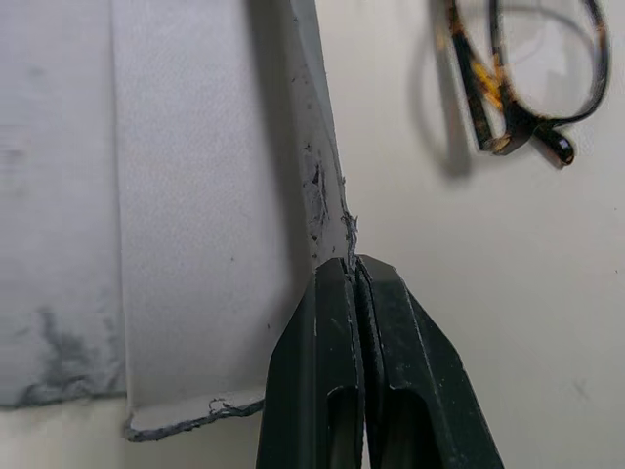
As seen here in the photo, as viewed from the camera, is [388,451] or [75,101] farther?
[75,101]

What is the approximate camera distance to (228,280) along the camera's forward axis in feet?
0.348

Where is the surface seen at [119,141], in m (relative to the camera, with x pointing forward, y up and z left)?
(0.111, 0.028, 0.055)

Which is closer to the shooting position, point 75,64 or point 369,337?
point 369,337

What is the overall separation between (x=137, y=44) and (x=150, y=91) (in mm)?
17

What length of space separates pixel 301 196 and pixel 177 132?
0.135 feet

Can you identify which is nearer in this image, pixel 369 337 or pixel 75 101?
pixel 369 337

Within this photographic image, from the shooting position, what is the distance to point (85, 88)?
11.4 centimetres

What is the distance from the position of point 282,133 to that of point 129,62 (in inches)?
2.03

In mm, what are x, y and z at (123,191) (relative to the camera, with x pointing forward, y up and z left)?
(108, 13, 53)

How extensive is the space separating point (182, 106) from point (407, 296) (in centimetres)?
8.7

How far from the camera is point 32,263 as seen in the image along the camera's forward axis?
103mm

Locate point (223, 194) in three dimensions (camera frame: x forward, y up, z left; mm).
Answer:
(111, 12, 25)

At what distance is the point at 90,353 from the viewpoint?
0.319 ft

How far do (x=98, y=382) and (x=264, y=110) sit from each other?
88mm

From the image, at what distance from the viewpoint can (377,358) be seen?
63mm

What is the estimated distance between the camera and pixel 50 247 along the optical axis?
0.344ft

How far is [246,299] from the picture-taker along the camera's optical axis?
0.348ft

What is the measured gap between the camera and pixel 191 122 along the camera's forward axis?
0.114 m

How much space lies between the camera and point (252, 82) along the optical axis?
0.119 m
